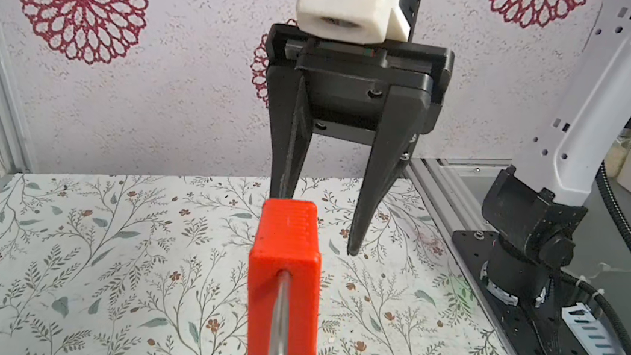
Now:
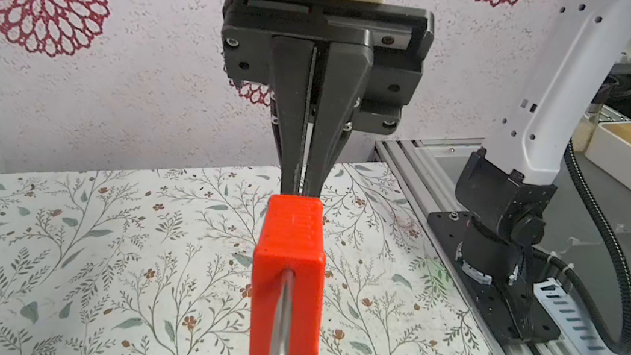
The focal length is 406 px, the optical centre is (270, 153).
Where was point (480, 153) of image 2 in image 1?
[509, 171]
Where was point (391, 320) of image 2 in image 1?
[414, 335]
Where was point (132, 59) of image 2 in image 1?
[165, 69]
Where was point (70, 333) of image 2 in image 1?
[98, 329]
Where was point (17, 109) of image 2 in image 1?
[55, 113]
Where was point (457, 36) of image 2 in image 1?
[486, 56]
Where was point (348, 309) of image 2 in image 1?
[370, 322]
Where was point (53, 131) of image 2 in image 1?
[86, 135]
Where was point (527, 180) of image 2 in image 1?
[558, 199]
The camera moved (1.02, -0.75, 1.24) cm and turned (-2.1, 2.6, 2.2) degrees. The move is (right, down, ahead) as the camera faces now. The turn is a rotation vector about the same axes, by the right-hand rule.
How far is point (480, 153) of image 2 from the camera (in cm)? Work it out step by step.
Same point in image 1: (509, 171)
Lens distortion: small
Corrected for the turn = (509, 171) rotated by (2.1, -2.6, -2.2) degrees = (485, 147)
Parallax in y = 147 − 153 = -6 px, too small to triangulate
Depth ≈ 45.2 cm
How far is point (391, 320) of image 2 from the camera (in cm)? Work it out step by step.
Same point in image 1: (414, 335)
Lens distortion: small, but non-square pixels can throw off triangulation
Depth ≈ 45.8 cm
